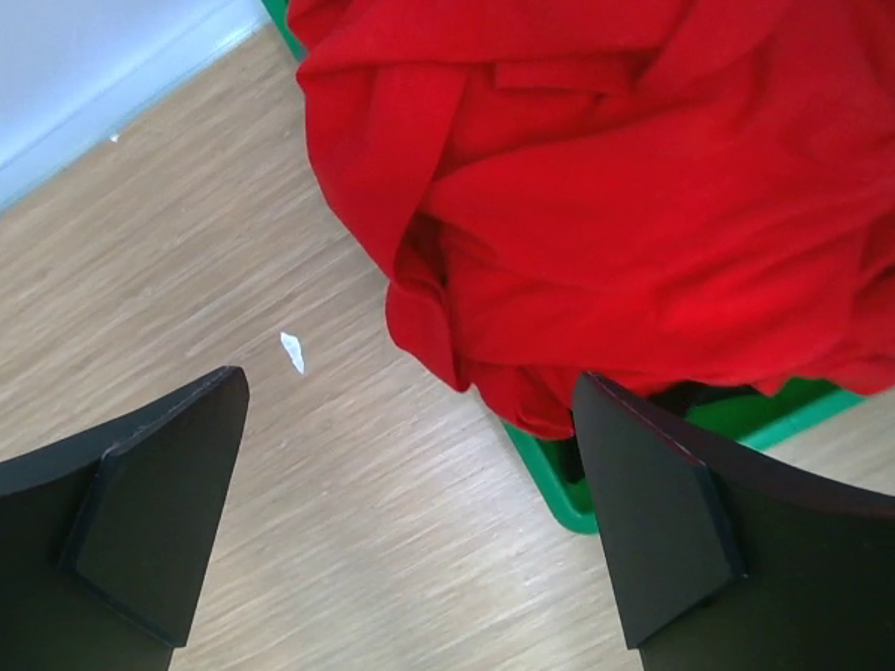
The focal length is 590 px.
[INFO] gripper tip distance to the small white scrap at (288, 340): 24 cm
